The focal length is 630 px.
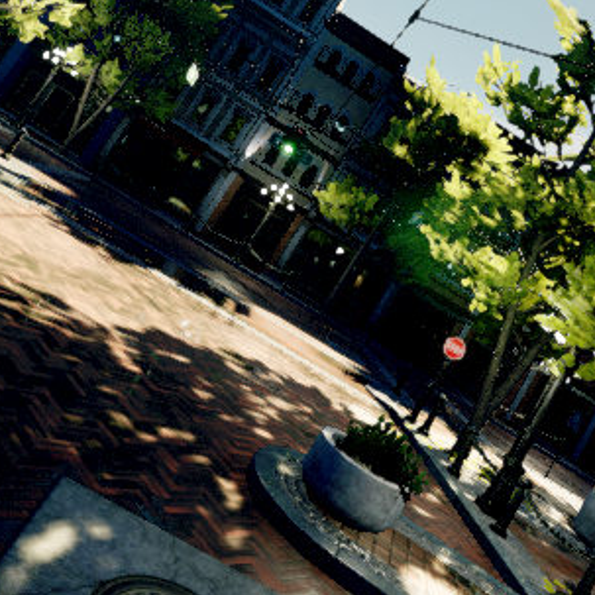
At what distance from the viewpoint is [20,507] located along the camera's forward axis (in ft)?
13.3

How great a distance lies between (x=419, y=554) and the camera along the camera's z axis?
22.2 ft

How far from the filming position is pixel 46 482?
4432mm

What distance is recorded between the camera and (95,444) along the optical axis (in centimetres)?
526

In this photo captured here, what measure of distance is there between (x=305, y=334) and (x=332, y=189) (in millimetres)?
8064

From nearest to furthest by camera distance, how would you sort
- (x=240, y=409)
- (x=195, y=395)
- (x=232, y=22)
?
(x=195, y=395) → (x=240, y=409) → (x=232, y=22)

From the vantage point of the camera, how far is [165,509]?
4978mm

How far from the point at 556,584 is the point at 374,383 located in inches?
322

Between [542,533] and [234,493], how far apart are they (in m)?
7.47

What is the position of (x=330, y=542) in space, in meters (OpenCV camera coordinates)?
(0.31, 1.97, 5.68)

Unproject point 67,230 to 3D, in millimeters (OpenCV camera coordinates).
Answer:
(-4341, -1383, 12366)

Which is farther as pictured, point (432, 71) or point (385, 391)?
point (432, 71)

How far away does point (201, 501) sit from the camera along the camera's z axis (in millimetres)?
5414

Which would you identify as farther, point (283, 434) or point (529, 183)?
point (529, 183)

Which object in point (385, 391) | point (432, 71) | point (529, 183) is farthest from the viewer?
point (432, 71)

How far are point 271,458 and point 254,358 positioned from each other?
477cm

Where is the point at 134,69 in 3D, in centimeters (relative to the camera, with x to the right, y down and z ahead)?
(-655, -932, 2479)

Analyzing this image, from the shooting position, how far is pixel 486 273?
1207 centimetres

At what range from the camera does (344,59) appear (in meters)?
28.5

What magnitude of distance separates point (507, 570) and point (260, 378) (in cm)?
436

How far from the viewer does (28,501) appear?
414 centimetres

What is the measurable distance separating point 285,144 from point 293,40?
1100 centimetres

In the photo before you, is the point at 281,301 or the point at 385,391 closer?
the point at 385,391
